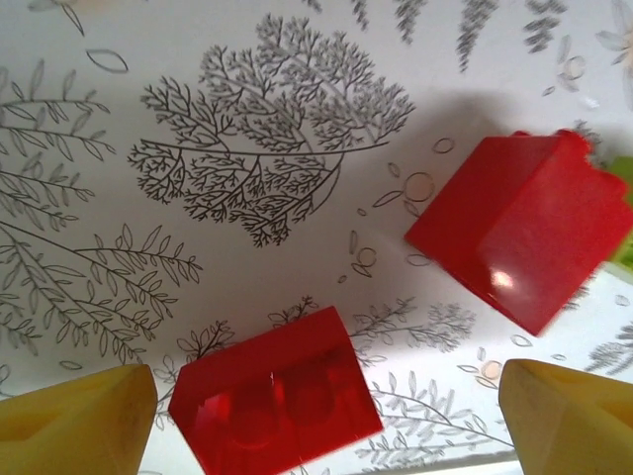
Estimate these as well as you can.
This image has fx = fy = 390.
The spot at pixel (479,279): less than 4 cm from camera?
no

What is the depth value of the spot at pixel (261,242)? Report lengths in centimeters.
approx. 11.0 cm

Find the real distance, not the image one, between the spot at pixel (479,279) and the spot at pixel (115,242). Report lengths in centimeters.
approx. 9.4 cm

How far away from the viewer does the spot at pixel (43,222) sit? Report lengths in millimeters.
approx. 99 mm

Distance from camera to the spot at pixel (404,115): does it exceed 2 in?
yes

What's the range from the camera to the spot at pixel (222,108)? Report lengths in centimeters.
approx. 10.0 cm

